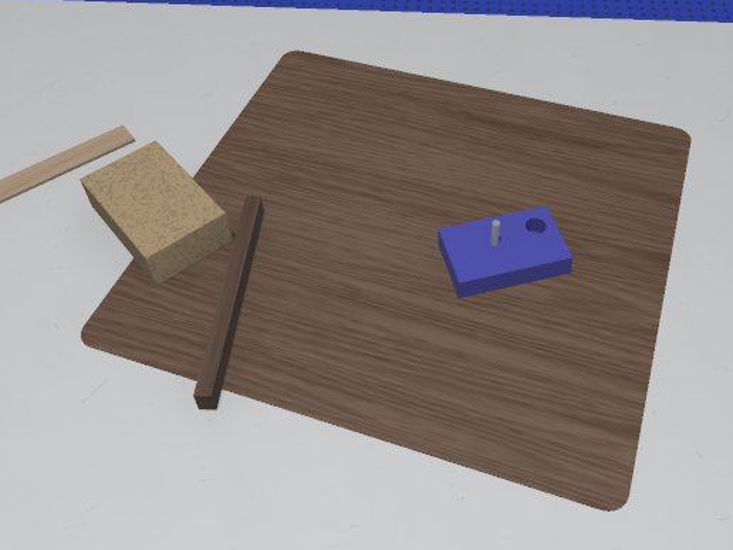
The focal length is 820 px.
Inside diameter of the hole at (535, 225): 16 mm
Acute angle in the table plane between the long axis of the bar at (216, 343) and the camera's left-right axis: 85 deg
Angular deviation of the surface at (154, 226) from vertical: 90 deg
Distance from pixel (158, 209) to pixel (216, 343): 125 mm
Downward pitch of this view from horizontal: 52 deg
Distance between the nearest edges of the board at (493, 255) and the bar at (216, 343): 142 mm
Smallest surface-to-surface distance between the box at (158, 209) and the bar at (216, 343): 7 mm
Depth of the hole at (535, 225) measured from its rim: 15 mm
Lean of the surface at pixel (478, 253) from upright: 90 deg
